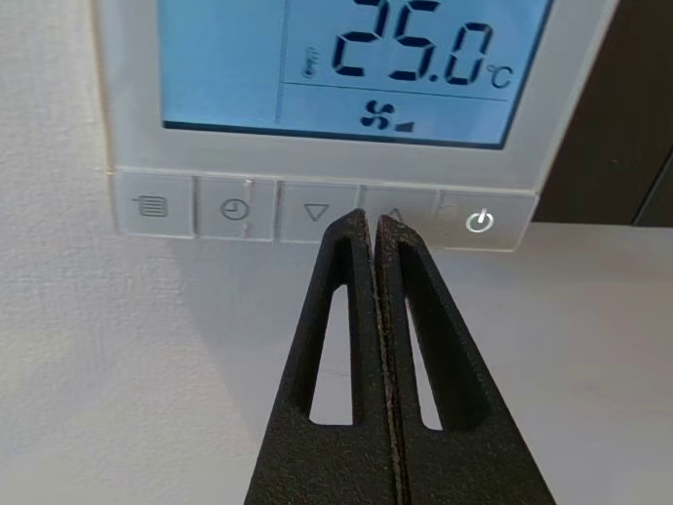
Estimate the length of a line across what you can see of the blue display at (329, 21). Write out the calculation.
True size ~ 6.1 cm
Edge pixels: (159, 21), (543, 21)
Size in the image = 543 - 159 = 384 px
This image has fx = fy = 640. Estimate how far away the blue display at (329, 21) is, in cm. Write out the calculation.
Depth = focal length * true size / size in the image = 640 * 6.1 / 384 = 10.2 cm
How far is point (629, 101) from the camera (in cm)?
12.5
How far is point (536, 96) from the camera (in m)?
0.111
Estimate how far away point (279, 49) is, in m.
0.101
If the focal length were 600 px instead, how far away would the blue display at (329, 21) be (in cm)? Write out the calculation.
Depth = focal length * true size / size in the image = 600 * 6.1 / 384 = 9.5 cm
